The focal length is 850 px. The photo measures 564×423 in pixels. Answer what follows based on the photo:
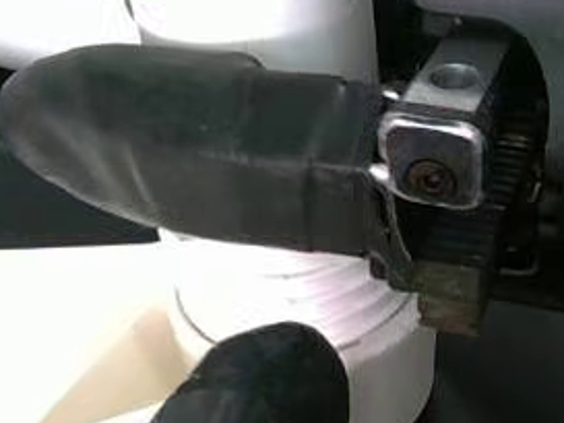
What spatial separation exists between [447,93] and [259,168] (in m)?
0.03

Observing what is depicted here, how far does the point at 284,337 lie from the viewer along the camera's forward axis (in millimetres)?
95

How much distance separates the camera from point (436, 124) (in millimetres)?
94

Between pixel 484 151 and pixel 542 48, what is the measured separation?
0.053 ft

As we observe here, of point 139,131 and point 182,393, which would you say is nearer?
point 182,393

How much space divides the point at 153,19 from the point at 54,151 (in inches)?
0.95

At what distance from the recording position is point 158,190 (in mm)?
123

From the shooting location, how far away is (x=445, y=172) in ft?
0.32

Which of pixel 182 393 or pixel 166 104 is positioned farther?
pixel 166 104

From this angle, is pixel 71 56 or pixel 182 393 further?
pixel 71 56

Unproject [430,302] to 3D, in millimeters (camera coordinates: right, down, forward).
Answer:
(20, 12, 109)

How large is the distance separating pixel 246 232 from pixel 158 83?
2.3 centimetres

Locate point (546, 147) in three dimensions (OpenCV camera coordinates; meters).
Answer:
(0.033, -0.008, 0.103)

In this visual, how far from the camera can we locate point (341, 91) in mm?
110

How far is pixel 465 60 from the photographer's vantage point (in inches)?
4.00

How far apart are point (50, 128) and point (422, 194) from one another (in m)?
0.06

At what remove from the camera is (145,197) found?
0.13 metres

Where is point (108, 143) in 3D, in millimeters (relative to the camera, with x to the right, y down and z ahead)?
(-23, -9, 124)

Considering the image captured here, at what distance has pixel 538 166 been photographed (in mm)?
105

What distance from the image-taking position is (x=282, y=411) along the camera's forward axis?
0.08 m

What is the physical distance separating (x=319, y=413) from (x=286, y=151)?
1.39 inches
